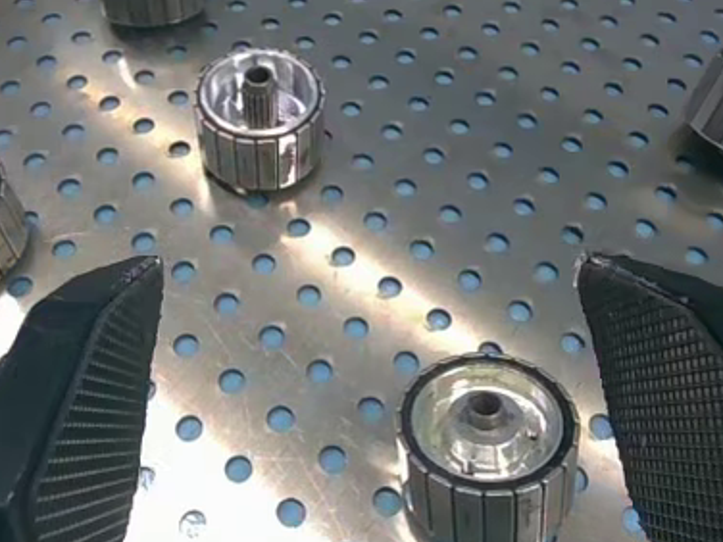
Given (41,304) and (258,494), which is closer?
(41,304)

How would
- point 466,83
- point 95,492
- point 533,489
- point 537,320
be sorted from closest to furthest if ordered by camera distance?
point 95,492
point 533,489
point 537,320
point 466,83

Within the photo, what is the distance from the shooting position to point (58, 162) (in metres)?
0.22

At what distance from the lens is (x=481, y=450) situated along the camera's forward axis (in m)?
0.16

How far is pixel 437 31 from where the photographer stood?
26.8 cm

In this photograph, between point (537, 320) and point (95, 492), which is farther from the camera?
point (537, 320)

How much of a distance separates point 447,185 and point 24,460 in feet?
0.61

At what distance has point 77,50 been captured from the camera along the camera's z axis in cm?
24.9

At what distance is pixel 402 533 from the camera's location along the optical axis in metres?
0.18

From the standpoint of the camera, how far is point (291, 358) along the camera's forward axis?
7.86 inches

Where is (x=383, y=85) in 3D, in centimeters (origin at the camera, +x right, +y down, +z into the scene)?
(0.7, -6.3, 25.5)

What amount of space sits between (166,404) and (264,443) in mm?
26

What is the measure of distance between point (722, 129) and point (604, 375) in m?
0.16

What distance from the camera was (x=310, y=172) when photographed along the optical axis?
23.1 cm

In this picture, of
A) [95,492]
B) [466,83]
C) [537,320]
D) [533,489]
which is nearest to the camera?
[95,492]

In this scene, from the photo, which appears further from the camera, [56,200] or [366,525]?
[56,200]

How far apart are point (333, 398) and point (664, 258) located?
0.345ft

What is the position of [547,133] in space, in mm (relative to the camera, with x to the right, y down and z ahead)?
(59, -45, 248)

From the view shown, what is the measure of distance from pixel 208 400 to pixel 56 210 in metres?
0.07

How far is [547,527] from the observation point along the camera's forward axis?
0.541ft

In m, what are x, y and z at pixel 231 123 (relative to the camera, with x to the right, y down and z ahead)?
(-0.036, -0.041, 0.207)

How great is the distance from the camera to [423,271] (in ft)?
0.71

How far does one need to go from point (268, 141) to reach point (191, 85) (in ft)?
0.19
